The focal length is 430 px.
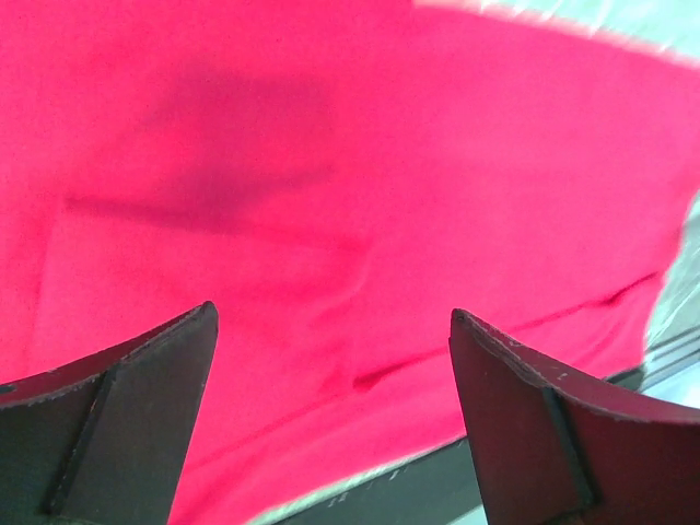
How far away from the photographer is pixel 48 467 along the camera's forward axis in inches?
2.70

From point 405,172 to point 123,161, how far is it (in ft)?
0.54

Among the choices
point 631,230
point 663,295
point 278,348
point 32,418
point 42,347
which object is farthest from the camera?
point 663,295

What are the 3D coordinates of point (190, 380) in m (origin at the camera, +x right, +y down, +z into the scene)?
(-0.047, 0.034, 0.127)

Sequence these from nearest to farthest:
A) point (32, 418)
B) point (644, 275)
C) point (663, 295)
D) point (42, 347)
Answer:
point (32, 418) → point (42, 347) → point (644, 275) → point (663, 295)

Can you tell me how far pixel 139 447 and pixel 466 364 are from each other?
0.09 meters

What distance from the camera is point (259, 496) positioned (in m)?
0.32

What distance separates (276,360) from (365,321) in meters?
0.07

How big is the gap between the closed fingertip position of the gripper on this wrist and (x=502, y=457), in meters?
0.07

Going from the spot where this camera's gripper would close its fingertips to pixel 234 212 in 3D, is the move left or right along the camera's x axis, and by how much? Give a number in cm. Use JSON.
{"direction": "left", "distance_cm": 5.6}

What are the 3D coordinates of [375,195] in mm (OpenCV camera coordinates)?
(17, -45, 273)

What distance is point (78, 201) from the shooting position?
19.6 cm

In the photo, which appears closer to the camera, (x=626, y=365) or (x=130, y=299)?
(x=130, y=299)

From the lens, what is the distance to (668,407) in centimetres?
7.0

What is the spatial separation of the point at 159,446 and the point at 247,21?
7.33 inches

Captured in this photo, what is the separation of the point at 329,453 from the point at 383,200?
0.20 metres

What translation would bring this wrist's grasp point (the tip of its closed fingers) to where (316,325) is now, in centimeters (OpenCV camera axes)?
(-1.5, 2.3, 13.9)

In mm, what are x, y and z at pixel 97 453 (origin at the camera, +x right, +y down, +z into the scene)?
(-48, 36, 82)

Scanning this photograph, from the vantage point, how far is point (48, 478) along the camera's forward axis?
0.07 meters

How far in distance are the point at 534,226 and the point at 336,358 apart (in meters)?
0.20

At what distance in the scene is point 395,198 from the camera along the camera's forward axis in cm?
28.1

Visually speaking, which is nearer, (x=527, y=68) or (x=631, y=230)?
(x=527, y=68)

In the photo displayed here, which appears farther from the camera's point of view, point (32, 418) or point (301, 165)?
point (301, 165)

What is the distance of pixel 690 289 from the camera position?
1.866ft

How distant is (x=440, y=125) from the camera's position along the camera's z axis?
0.912ft

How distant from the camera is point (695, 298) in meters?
0.59

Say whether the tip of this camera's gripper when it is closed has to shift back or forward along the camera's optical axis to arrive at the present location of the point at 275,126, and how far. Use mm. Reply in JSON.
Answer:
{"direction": "forward", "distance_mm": 75}
